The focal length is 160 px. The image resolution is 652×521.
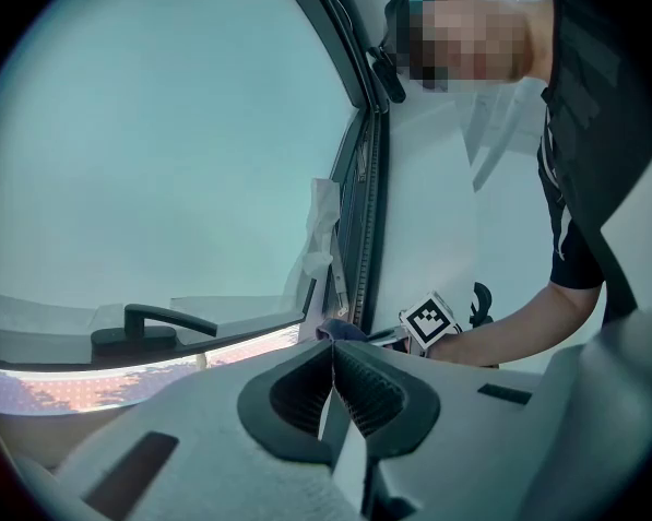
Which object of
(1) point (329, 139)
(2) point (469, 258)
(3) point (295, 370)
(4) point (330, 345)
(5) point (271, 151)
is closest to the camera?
(3) point (295, 370)

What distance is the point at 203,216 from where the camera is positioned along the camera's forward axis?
21.9cm

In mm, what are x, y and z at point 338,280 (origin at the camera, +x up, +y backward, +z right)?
(-56, -465, 34)

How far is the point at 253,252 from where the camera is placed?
0.321 metres

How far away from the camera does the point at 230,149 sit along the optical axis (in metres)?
0.220

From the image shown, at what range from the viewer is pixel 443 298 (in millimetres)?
367

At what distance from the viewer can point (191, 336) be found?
0.207m

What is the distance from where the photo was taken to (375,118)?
0.462m

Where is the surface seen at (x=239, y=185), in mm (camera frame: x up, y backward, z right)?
(132, -256, -151)

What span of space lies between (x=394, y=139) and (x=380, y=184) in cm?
20.6

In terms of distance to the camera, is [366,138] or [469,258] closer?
[469,258]

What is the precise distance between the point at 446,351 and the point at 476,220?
360 mm

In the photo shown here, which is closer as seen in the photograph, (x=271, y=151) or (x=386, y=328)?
(x=271, y=151)

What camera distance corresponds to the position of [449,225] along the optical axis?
0.379 m

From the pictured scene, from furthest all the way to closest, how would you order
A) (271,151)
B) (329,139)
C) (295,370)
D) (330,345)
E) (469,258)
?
1. (329,139)
2. (469,258)
3. (271,151)
4. (330,345)
5. (295,370)

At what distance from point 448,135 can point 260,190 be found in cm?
60.1

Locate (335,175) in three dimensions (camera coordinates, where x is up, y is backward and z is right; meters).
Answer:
(0.262, -0.473, 0.029)

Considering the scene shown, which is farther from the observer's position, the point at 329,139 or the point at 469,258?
the point at 329,139

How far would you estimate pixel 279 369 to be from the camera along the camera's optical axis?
0.068 metres

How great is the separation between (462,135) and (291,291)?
0.738 meters

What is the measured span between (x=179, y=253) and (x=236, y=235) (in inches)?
4.01

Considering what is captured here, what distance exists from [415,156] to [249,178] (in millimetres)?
495

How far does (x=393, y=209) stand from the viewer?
0.461 metres
